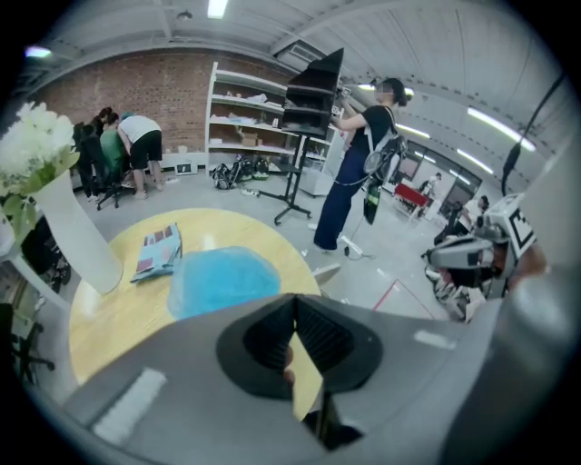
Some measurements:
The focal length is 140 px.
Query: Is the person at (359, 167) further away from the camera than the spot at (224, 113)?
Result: no
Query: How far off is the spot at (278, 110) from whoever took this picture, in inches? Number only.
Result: 86.7
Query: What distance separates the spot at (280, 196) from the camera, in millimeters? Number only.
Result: 1960
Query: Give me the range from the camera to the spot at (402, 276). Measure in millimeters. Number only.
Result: 1373
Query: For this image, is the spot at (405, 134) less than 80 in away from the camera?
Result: no
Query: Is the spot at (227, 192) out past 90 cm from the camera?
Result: yes
